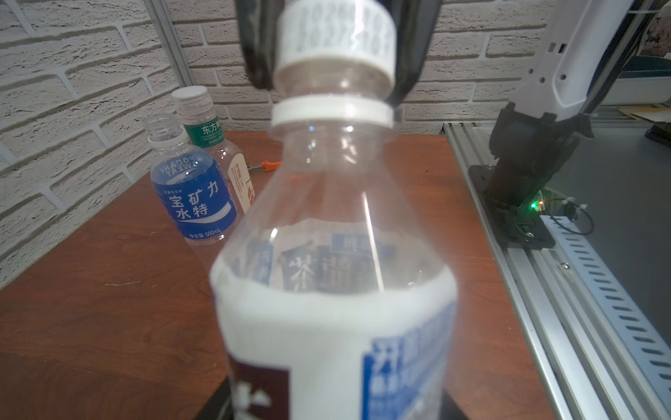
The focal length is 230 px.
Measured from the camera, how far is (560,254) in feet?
1.078

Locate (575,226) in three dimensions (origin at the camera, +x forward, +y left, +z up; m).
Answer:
(0.362, -0.379, -0.014)

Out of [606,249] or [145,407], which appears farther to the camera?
[606,249]

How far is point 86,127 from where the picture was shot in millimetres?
476

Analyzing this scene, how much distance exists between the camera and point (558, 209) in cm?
38.7

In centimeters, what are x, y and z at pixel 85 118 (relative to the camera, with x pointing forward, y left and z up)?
(47.4, 49.3, 18.6)

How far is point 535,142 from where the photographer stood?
297 mm

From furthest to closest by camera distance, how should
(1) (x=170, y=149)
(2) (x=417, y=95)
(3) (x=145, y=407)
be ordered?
1. (2) (x=417, y=95)
2. (3) (x=145, y=407)
3. (1) (x=170, y=149)

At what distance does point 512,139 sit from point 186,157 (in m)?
0.394

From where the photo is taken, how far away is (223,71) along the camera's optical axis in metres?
0.662

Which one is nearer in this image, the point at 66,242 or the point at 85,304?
the point at 85,304

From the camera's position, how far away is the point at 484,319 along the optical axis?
275 mm

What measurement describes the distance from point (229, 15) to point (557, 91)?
0.682m

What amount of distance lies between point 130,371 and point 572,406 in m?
0.448

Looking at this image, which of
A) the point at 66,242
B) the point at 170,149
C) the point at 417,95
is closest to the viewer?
the point at 170,149

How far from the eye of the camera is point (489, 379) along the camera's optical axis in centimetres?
23.4

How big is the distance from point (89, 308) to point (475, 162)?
0.693 metres

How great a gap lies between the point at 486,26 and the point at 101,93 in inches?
32.55

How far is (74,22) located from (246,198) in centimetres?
49.6

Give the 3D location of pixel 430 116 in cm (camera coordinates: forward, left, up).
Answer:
(62.4, -26.6, 25.0)

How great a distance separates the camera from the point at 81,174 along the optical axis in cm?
47.2

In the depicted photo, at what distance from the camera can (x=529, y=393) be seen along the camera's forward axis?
0.224 meters

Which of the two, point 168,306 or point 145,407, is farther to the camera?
point 168,306
